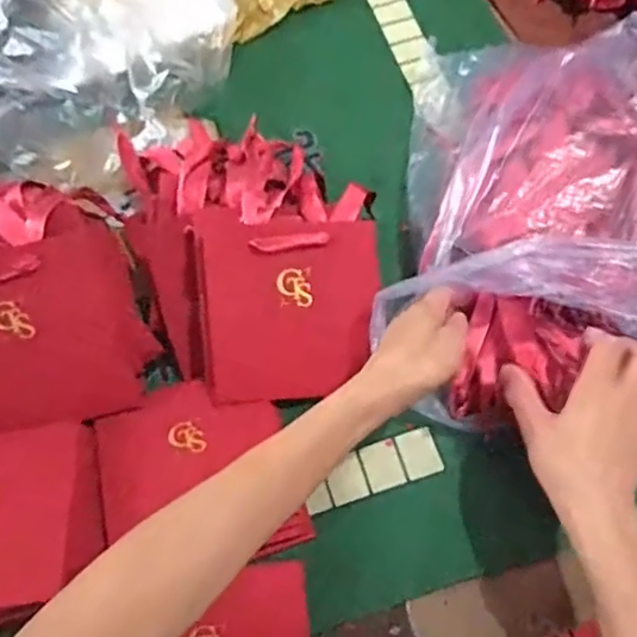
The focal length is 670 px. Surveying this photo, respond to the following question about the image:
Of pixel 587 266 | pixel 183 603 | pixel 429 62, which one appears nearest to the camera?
pixel 183 603

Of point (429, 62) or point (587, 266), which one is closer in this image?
point (587, 266)

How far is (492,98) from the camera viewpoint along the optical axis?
0.597 m

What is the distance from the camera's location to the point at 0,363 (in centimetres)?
51.3

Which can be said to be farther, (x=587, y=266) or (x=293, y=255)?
(x=293, y=255)

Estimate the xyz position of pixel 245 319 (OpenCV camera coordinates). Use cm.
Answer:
(-5.7, 0.3, 53.9)

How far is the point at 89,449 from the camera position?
526mm

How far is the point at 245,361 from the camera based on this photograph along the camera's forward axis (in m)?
0.536

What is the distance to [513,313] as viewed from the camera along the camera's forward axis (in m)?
0.515

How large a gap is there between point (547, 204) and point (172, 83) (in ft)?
1.241

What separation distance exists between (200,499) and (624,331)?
34.5 centimetres

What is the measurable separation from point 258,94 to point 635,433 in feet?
1.691

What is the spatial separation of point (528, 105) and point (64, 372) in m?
0.433

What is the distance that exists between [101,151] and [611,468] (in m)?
0.563

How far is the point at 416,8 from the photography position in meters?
0.761

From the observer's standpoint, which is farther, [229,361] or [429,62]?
[429,62]

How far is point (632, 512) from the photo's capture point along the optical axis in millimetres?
395

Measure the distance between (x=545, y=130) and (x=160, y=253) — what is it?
346mm

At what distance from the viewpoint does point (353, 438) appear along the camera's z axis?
1.335 feet

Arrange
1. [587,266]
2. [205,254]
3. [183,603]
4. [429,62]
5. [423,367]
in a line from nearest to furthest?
[183,603] → [423,367] → [587,266] → [205,254] → [429,62]

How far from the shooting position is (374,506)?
507 millimetres

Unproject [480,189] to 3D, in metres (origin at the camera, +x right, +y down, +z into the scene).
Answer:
(0.134, -0.103, 0.550)

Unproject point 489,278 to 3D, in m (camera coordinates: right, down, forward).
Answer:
(0.131, -0.029, 0.504)
